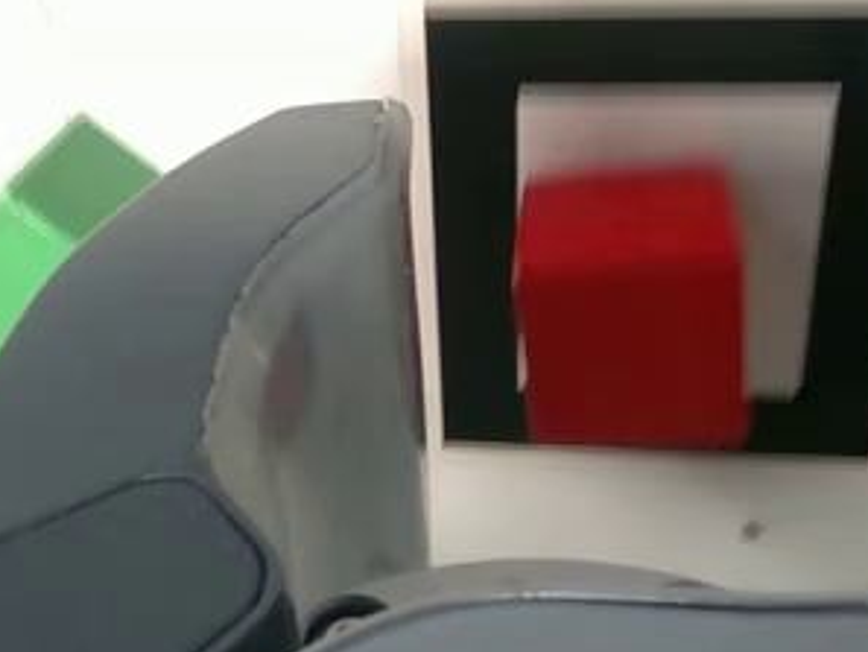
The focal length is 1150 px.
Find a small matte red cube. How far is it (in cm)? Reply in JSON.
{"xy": [626, 258], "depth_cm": 20.2}
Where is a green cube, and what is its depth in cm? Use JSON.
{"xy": [83, 173], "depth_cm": 23.1}
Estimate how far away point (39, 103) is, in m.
0.245
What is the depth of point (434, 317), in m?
0.255
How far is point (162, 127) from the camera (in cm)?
24.3
